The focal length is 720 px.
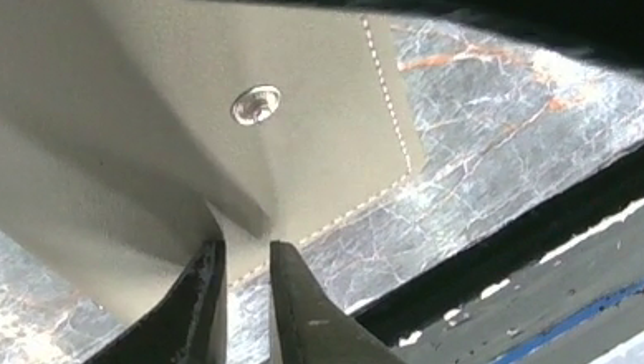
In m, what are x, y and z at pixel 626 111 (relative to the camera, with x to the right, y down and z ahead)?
(0.086, -0.020, 0.211)

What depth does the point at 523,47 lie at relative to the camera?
0.171 m

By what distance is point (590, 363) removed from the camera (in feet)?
1.123

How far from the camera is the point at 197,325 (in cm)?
9.7

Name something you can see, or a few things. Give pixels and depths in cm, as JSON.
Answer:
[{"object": "card holder", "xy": [90, 83], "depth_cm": 10.5}]

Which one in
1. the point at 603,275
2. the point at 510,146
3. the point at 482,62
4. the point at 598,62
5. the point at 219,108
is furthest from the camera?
the point at 603,275

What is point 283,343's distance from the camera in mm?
94

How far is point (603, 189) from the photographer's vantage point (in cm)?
24.5

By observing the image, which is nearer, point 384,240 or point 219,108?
point 219,108

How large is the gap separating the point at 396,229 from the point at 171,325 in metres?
0.113

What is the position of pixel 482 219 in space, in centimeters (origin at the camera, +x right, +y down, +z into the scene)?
(4.7, 1.1, 21.8)

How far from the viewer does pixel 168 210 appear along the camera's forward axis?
13.3cm

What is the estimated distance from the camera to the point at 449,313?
253mm

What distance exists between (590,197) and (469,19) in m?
0.195

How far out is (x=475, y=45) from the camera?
0.164 m

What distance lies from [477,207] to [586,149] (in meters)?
0.036

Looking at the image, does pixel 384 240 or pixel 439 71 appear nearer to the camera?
pixel 439 71

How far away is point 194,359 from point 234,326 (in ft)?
0.389
